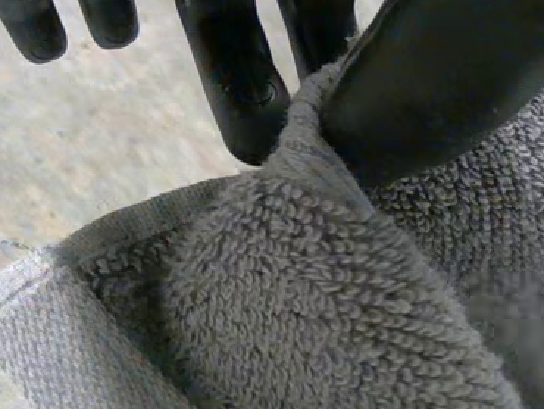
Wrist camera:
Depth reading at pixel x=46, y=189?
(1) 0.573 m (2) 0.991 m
1
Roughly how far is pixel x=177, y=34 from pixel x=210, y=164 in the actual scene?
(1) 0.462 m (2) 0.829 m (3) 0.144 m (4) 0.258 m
3
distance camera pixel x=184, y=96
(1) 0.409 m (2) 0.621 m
2
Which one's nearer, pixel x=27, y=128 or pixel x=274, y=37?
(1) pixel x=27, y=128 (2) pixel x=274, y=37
1
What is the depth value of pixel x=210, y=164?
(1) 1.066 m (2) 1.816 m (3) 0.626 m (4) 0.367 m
3
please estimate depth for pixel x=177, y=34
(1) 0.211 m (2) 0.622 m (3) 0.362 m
2
